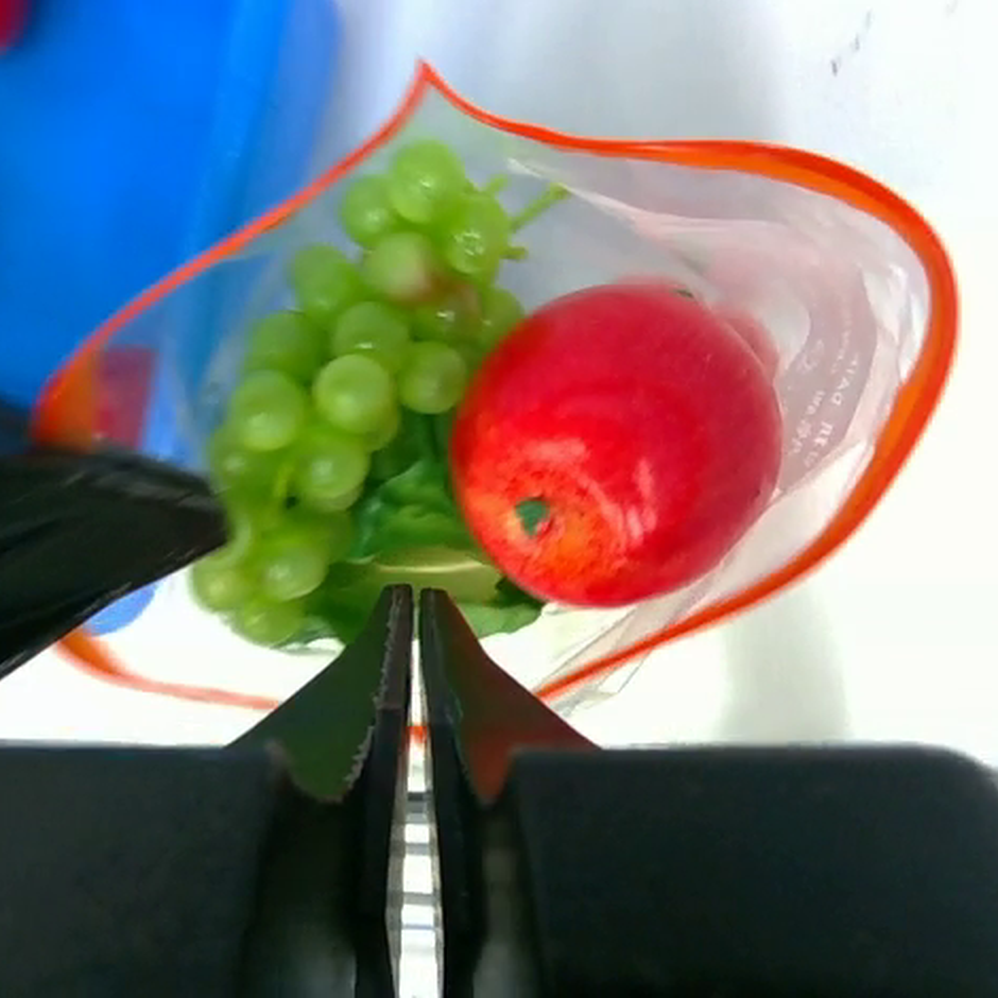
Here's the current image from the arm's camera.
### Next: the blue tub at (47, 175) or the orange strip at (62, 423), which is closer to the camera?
Of the two, the blue tub at (47, 175) and the orange strip at (62, 423), the one nearest the camera is the orange strip.

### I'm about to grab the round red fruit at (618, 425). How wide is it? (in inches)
From the image, the width of the round red fruit at (618, 425) is estimated at 3.1 in.

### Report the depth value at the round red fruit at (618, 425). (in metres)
From where the picture was taken, the round red fruit at (618, 425) is about 0.179 m away.

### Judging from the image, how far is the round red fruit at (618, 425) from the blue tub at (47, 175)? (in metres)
A straight line from the round red fruit at (618, 425) to the blue tub at (47, 175) would be 0.371 m long.

